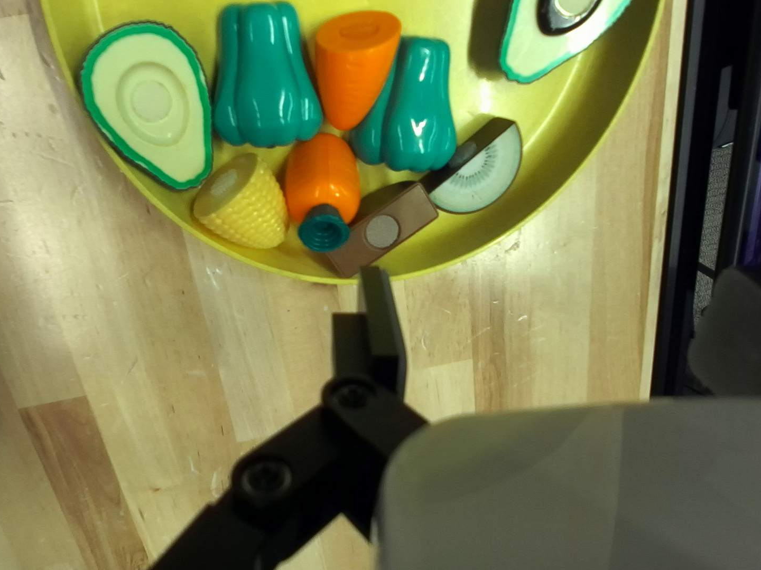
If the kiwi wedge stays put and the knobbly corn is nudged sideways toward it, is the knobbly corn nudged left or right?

Right.

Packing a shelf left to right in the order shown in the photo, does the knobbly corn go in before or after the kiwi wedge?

Before.

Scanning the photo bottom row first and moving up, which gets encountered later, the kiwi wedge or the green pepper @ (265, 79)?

The green pepper.

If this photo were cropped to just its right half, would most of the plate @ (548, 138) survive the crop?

Yes.

